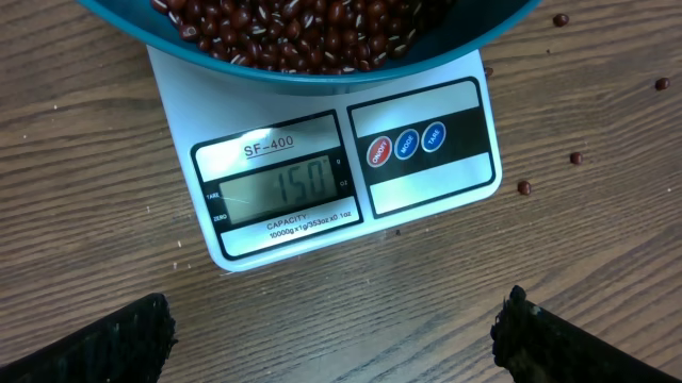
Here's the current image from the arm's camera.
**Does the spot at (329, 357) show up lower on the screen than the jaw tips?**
Yes.

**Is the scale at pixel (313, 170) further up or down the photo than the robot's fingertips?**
In the photo, the scale at pixel (313, 170) appears further up.

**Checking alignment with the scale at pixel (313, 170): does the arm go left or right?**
Left, no doubt.

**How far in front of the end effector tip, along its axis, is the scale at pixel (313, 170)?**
I'd say 8.1cm.

